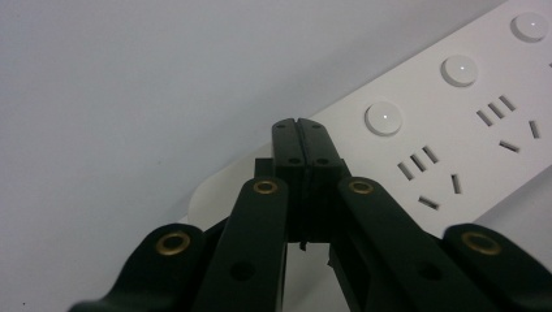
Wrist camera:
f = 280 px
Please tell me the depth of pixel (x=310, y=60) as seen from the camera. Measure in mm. I'd say 162 millimeters.
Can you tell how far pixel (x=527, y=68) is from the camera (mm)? It's 122 millimeters away.
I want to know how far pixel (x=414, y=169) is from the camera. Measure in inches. Close to 4 inches.
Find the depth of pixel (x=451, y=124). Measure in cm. I'd estimate 12 centimeters.
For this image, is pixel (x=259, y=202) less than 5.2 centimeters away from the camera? no
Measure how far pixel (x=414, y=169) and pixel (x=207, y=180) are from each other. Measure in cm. About 8 centimeters, straight-line.
